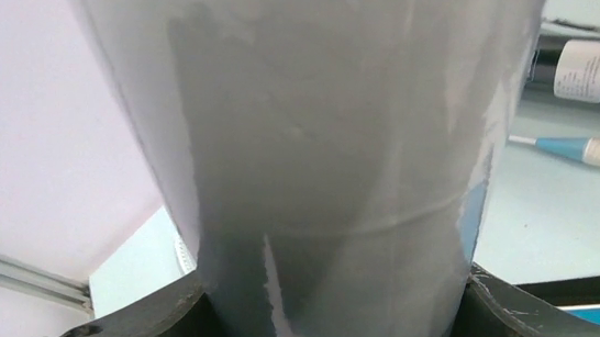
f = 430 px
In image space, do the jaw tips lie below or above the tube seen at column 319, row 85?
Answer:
Below
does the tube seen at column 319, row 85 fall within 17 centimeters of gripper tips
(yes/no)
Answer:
Yes
